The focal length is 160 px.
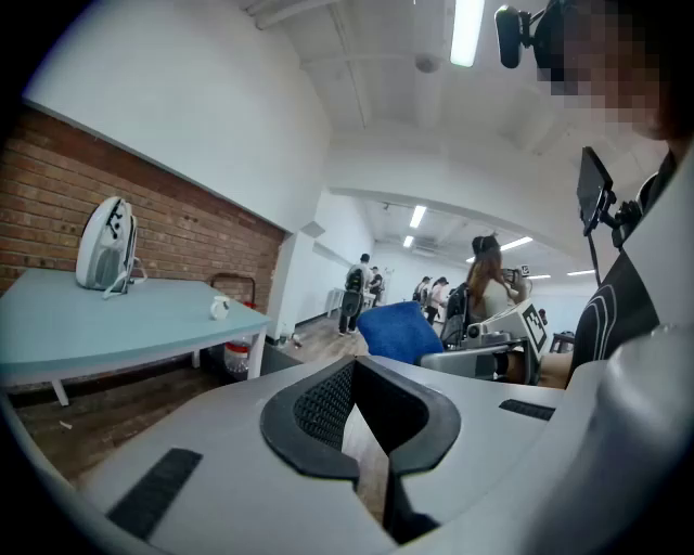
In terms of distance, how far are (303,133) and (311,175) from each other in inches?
20.29

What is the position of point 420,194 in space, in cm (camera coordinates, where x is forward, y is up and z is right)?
(171.3, 95.1, 78.8)

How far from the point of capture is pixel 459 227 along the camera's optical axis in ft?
12.619

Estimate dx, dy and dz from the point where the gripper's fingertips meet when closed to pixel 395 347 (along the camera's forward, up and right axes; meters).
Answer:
(0.025, -0.009, 0.030)

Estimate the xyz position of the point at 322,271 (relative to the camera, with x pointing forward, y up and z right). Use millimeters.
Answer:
(3325, 96, -607)

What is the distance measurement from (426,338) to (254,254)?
5.970 ft

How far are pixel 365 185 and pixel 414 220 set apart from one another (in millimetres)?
2389

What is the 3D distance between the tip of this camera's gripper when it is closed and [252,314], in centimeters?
92.0

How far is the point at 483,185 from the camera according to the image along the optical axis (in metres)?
1.537

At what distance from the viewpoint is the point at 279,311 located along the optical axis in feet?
6.284

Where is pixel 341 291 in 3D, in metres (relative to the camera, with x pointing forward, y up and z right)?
(4.276, -0.390, -0.293)

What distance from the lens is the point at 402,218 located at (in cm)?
435.8

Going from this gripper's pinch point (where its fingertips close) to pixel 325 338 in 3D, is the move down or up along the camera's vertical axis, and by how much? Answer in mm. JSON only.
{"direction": "down", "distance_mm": 1016}

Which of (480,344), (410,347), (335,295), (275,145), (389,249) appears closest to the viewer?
(410,347)

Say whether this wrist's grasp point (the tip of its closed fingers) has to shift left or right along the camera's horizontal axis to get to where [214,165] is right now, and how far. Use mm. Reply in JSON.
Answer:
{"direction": "left", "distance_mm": 947}

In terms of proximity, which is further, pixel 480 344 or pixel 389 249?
pixel 389 249

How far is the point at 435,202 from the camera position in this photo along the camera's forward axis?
1.704 metres

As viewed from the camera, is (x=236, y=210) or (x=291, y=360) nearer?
(x=236, y=210)

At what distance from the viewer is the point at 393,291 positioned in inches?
222.57

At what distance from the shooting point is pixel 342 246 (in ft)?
11.637

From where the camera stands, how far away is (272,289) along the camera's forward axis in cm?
194.0

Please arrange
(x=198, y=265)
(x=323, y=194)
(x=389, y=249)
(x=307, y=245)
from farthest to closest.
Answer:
(x=389, y=249), (x=307, y=245), (x=323, y=194), (x=198, y=265)

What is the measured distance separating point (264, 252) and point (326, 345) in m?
1.648

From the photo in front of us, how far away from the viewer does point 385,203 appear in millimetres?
3776

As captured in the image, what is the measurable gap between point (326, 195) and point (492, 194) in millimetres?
2097

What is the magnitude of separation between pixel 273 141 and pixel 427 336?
72.04 inches

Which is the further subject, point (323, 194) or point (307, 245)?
point (307, 245)
